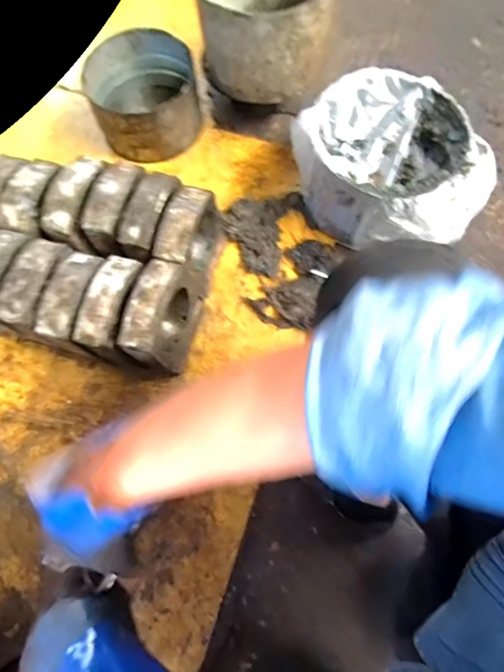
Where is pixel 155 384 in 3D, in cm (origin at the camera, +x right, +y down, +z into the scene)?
(-19.4, 9.7, 80.1)

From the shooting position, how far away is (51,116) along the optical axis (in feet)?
3.597

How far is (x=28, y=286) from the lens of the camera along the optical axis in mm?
675

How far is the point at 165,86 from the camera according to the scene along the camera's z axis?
41.71 inches

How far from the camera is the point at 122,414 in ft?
2.601

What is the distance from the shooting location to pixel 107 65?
996mm

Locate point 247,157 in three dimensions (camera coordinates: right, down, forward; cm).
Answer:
(-1.1, -45.4, 101.4)

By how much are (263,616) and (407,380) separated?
2.255 feet

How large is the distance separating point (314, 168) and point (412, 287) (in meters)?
0.664

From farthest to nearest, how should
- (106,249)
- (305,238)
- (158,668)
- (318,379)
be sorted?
(305,238) → (106,249) → (158,668) → (318,379)

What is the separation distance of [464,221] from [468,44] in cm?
82.0

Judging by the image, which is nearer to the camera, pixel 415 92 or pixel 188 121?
pixel 415 92

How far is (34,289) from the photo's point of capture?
67.7 centimetres

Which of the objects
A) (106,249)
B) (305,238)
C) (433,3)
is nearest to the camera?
(106,249)

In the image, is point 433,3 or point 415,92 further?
point 433,3

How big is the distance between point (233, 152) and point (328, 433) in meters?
0.982

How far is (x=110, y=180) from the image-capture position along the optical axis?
0.747 metres

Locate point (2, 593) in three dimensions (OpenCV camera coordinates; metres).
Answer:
(-0.429, 0.443, 0.685)

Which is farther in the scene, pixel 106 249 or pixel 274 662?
pixel 106 249

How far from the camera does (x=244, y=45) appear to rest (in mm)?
820

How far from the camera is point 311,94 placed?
0.995 metres

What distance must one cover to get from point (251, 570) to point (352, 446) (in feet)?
2.024

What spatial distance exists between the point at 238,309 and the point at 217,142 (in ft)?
1.571
